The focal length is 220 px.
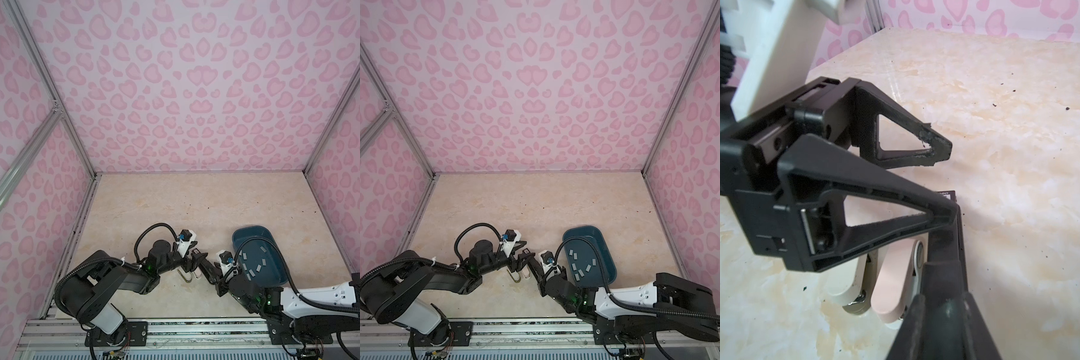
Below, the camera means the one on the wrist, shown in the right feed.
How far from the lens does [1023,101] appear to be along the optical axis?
0.319 meters

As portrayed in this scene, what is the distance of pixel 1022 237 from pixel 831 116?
186 millimetres

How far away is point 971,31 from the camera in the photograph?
568mm

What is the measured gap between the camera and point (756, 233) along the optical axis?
117 millimetres

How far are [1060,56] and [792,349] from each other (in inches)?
22.19

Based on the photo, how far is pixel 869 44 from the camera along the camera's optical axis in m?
0.632

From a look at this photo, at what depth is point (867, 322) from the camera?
0.625 ft

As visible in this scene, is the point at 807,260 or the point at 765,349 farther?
the point at 765,349

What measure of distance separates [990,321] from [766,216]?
0.165 metres

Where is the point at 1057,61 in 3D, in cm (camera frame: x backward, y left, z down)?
(-36.8, -30.0, -21.3)

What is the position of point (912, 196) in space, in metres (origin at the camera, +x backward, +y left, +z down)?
(-0.105, -0.007, 0.007)

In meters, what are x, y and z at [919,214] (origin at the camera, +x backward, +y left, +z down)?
(-0.120, -0.011, 0.018)

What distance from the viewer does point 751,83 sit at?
108mm

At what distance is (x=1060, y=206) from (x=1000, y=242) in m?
0.075

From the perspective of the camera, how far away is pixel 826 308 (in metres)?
0.208

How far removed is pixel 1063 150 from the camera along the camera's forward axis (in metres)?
0.240

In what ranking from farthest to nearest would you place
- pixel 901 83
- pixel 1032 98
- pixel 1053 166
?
pixel 901 83 → pixel 1032 98 → pixel 1053 166

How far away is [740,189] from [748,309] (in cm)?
18.2

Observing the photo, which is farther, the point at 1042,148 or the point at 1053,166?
the point at 1042,148

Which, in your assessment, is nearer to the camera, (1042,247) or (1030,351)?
(1030,351)

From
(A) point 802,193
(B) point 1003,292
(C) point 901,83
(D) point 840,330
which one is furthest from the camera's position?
(C) point 901,83

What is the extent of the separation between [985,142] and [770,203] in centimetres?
25.4

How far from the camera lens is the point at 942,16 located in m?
0.600
